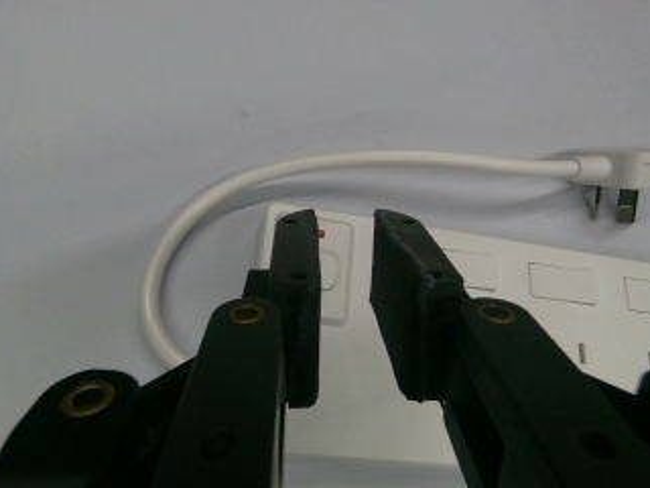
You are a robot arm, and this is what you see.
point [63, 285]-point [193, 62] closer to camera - Point [63, 285]
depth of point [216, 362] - 65 mm
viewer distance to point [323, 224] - 162 mm
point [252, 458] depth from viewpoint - 50 mm
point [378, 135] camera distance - 209 mm
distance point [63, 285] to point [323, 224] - 99 mm
